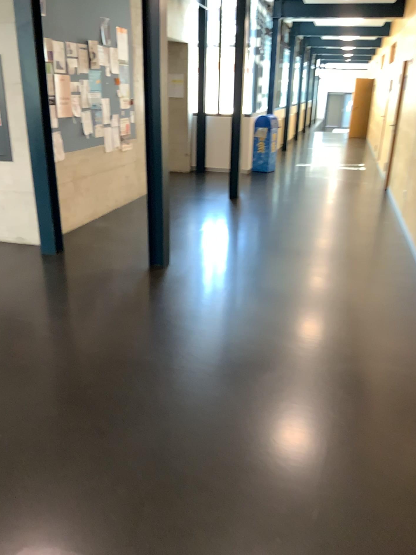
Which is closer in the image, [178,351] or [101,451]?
[101,451]

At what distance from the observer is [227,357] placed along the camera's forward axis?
9.51 ft

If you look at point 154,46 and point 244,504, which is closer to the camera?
point 244,504

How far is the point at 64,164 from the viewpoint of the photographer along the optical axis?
482 cm

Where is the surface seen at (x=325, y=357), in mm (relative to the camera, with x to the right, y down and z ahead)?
(725, 495, 2906)

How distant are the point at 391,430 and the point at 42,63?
12.9 ft

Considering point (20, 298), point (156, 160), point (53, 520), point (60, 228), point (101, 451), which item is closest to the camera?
point (53, 520)

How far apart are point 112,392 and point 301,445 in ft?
3.32

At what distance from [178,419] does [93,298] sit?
5.23ft

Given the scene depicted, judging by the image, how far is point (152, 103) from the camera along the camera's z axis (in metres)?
3.91

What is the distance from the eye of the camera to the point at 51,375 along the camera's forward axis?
2.66 meters

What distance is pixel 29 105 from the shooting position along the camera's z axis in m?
4.22

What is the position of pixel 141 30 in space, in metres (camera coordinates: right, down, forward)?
(-0.53, -1.97, 3.74)

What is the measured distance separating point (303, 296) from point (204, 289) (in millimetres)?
798

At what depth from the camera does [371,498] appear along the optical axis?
191 centimetres

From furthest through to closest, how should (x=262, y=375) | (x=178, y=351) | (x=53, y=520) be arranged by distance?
1. (x=178, y=351)
2. (x=262, y=375)
3. (x=53, y=520)

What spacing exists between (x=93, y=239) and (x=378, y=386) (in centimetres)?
333

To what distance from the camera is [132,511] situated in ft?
5.97

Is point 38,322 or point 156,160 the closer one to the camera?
point 38,322

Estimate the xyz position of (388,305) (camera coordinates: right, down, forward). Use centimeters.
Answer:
(141, 21, 365)

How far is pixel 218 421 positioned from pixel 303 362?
0.77m

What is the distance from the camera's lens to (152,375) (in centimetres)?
270

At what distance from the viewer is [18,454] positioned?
6.83 feet
